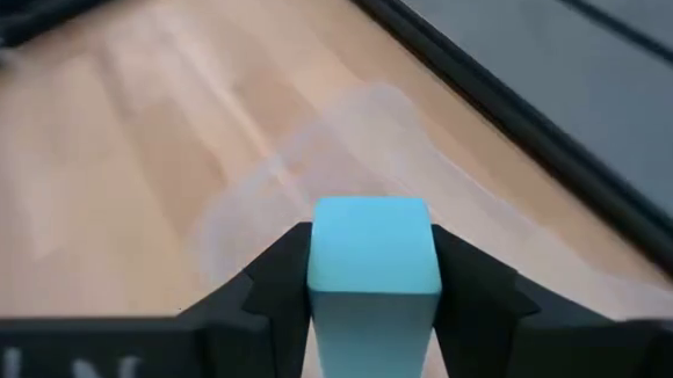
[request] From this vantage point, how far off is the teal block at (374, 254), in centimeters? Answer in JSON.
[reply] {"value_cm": 8.5}
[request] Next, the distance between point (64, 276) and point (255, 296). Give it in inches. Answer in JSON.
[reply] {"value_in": 10.3}
